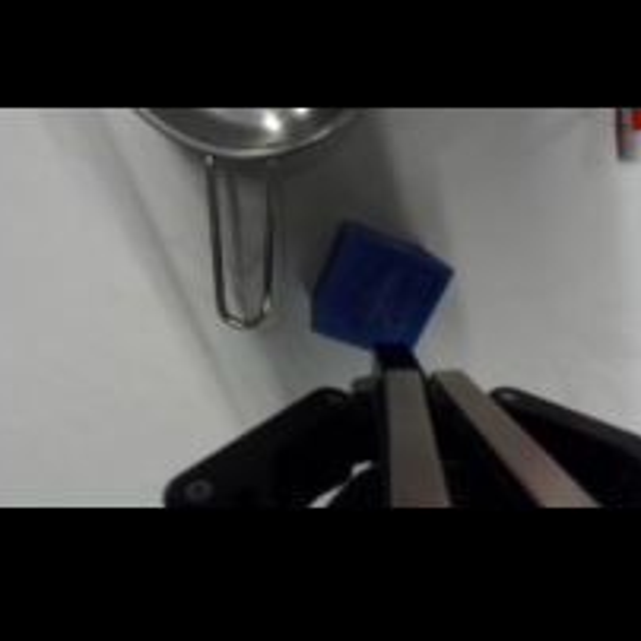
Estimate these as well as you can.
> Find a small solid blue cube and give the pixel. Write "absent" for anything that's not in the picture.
379,287
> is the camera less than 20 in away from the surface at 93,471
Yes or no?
yes
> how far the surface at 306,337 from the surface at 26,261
~7.0 in
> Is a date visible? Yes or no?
no
